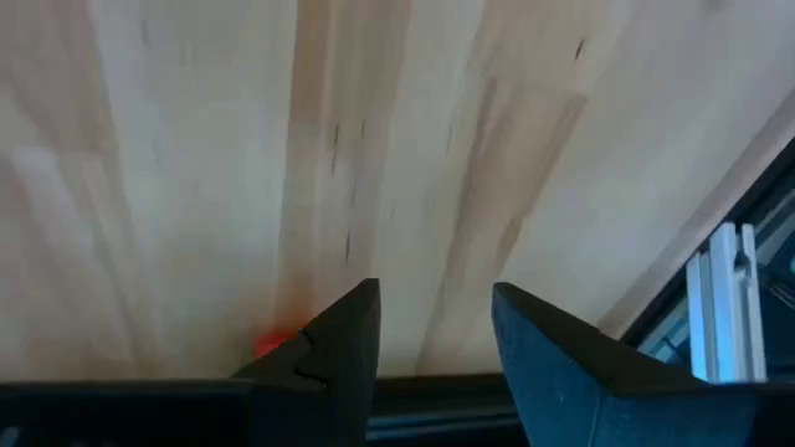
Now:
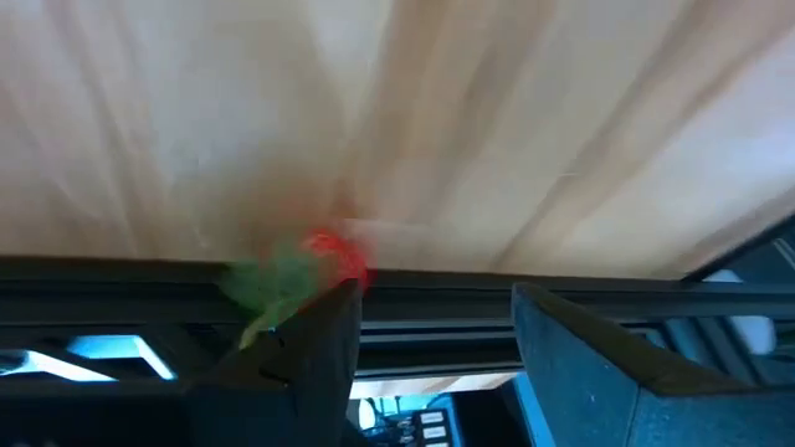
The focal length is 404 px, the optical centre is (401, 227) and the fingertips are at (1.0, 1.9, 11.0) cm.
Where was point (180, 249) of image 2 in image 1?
[168, 372]
